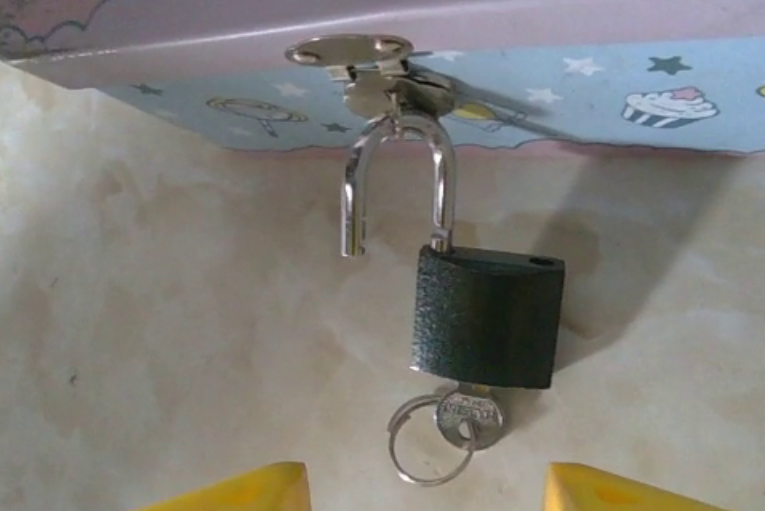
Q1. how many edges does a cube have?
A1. a cube has twelve edges.

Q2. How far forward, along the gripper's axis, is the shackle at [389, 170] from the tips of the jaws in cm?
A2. 10

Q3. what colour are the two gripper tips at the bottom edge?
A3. yellow

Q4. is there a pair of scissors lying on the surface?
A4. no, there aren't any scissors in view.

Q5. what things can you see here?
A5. an open padlock with a key and ring in it, a patterned box with a metal clasp, a marbled surface and two gripper tips.

